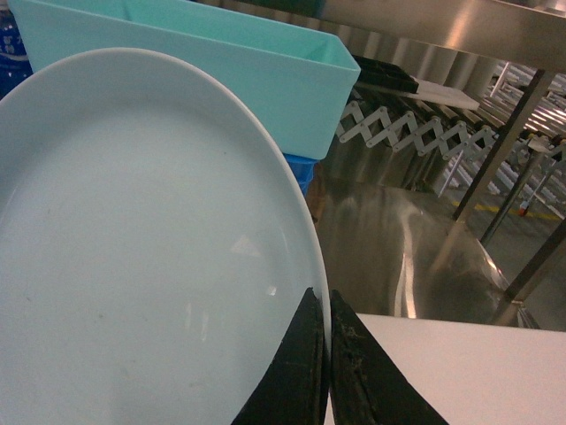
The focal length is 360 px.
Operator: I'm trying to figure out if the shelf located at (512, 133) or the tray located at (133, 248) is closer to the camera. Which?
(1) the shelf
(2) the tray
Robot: (2) the tray
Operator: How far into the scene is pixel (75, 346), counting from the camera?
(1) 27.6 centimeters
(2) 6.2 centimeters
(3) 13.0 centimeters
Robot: (3) 13.0 centimeters
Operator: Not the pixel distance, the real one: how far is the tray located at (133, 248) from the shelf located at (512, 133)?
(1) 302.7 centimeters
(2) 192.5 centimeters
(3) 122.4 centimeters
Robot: (3) 122.4 centimeters
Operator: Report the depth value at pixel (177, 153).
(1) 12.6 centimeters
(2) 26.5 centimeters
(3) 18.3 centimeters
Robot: (1) 12.6 centimeters
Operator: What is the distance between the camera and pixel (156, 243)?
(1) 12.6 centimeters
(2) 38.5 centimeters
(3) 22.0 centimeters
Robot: (1) 12.6 centimeters
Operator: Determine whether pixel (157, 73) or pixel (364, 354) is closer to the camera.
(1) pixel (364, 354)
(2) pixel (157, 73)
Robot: (1) pixel (364, 354)
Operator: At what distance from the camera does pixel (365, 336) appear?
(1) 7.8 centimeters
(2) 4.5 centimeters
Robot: (1) 7.8 centimeters
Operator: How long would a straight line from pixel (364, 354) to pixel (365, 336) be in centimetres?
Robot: 0.5 centimeters
